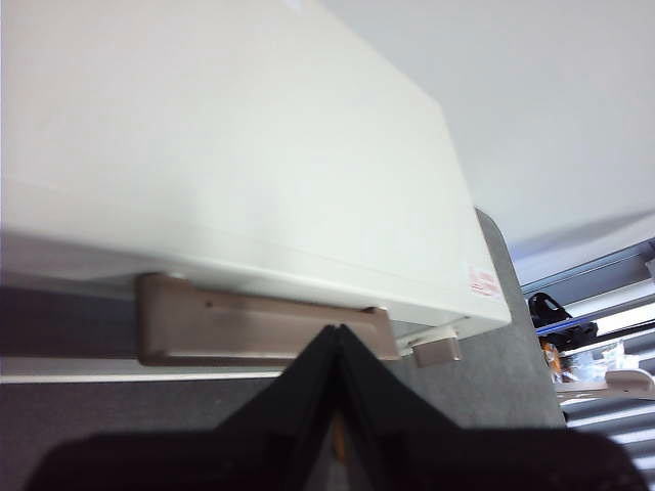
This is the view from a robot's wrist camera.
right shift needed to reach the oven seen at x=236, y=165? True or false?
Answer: False
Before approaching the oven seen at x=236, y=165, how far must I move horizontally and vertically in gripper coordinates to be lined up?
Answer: Left by 0.041 m; up by 0.036 m
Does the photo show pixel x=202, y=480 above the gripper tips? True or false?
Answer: False
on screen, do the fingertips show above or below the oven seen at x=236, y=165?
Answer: Below
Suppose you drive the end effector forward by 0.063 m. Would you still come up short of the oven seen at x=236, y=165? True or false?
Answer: True
